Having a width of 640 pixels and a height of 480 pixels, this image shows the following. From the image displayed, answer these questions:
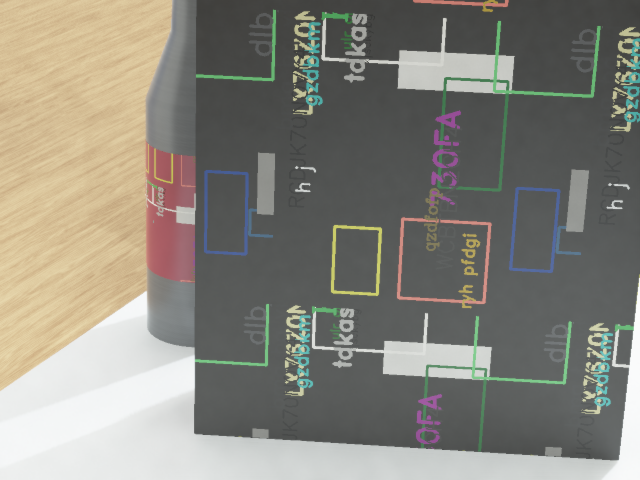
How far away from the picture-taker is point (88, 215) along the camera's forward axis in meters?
3.08

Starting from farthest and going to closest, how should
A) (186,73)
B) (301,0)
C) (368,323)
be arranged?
(186,73) → (368,323) → (301,0)

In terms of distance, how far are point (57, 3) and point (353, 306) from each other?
3.77 meters

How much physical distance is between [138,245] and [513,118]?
2.20 m

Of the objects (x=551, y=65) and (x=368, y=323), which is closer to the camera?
(x=551, y=65)

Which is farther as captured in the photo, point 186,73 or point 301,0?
point 186,73

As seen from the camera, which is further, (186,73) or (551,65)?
(186,73)

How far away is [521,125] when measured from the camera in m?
0.79

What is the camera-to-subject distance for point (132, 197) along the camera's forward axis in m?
3.17

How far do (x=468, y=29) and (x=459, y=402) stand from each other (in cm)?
19.2

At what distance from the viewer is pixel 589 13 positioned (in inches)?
30.39

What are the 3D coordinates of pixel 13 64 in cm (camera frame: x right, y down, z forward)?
(-71.4, -40.9, 394.8)

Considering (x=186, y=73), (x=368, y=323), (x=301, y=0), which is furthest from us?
(x=186, y=73)

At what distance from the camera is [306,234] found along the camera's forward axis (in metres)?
0.82

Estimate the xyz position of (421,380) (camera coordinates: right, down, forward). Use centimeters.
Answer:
(5.1, 7.0, 84.7)

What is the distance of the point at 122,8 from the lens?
445.6 centimetres

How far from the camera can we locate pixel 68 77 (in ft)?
12.69

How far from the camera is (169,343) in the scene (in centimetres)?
96.6

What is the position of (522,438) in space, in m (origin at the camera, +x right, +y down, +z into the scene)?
(0.102, 0.100, 0.856)

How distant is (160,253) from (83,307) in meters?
1.78

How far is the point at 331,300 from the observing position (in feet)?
2.74

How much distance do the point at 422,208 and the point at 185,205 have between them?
0.17m

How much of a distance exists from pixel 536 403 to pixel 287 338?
129mm
